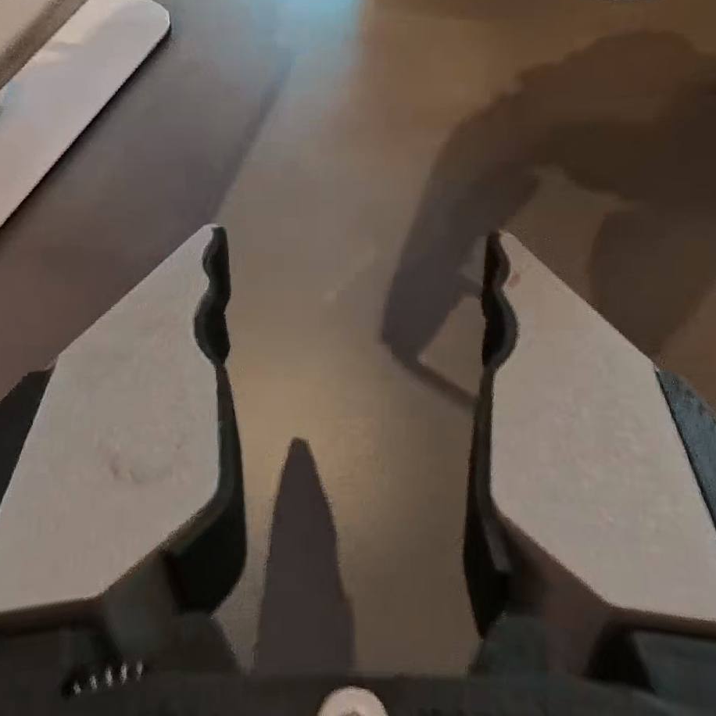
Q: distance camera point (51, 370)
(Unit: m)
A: 0.094 m.
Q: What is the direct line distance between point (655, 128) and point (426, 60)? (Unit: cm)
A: 10.6 cm.
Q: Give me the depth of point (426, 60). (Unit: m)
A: 0.280 m.
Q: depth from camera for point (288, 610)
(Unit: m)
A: 0.169 m.
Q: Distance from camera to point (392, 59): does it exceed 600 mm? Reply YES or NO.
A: NO.
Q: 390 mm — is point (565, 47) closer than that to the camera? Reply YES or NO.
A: YES.
